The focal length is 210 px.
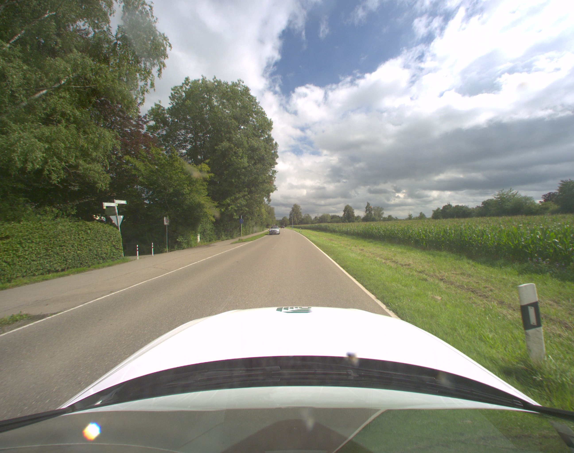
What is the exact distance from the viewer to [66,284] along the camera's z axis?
24.4 ft

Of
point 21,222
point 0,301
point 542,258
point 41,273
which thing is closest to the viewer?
point 0,301

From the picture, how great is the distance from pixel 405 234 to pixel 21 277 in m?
21.1

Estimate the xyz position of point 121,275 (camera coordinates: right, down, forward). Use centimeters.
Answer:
(-657, 193, 830)

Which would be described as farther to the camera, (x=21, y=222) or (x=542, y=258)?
(x=21, y=222)

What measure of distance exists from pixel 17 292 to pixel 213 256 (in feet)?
21.8

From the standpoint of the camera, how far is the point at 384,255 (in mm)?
11388

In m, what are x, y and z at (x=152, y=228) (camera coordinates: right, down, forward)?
(-12.16, 0.32, 18.90)

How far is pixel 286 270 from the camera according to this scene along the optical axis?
7382 mm

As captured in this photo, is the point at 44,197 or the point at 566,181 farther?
the point at 566,181

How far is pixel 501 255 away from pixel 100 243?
1928 centimetres

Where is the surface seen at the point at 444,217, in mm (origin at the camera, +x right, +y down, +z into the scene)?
(15805, -743, 22179)

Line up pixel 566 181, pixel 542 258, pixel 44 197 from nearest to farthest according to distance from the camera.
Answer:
pixel 542 258 < pixel 44 197 < pixel 566 181

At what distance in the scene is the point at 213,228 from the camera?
27.7m

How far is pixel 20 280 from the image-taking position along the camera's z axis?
8.03m

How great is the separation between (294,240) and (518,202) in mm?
89099

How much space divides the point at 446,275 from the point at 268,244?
13.0 m

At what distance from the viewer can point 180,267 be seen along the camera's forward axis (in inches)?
345

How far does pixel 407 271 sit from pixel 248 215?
34.1 metres

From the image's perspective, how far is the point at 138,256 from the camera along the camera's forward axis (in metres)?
16.9

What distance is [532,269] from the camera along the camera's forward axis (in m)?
7.09

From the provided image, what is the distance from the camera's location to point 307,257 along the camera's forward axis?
33.8 ft

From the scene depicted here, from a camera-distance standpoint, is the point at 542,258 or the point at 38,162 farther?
the point at 38,162
